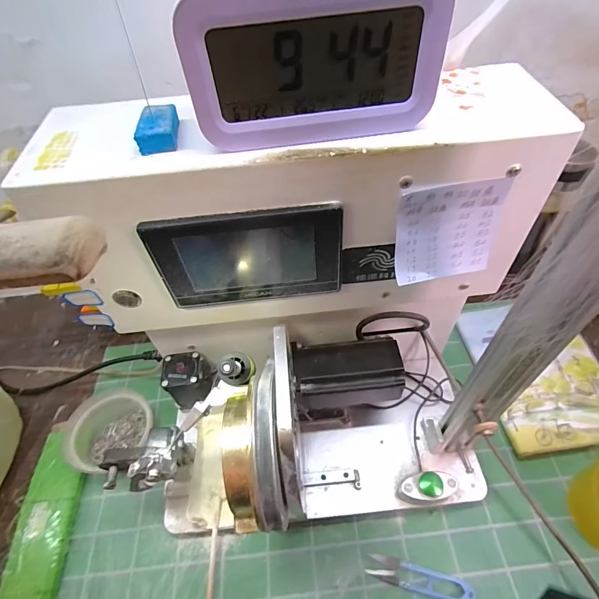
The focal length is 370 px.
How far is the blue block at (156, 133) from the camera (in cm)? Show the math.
Edges: (156, 104), (156, 154)
Real size ~ 3.1 cm
Size in pixels = 154 - 104 = 50 px
Distance = focal length * real size / size in pixels = 370 * 3.1 / 50 = 22.9 cm
